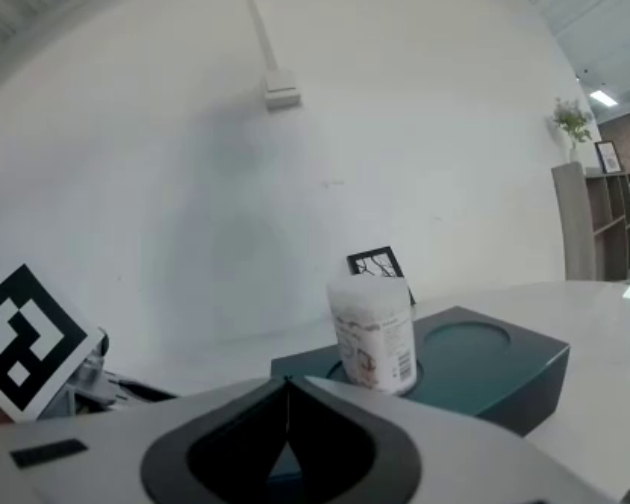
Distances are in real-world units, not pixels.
**how far the spot at (168, 367) from the spot at (256, 106)**
66.9 cm

**Report the depth value at the spot at (168, 367).**
42.3 cm

**does the spot at (244, 138) sit closer to the lens than the spot at (339, 376) does**
No

**Checking: how far is the spot at (467, 235) from my camera right now?**
60.8 cm

**Compute the depth of the spot at (355, 105) in camera coordinates.**
55.3 cm

**Depth to the spot at (197, 158), please.**
49.1 cm

**How distant is the spot at (197, 158) from the spot at (467, 235)?**
75.1 cm

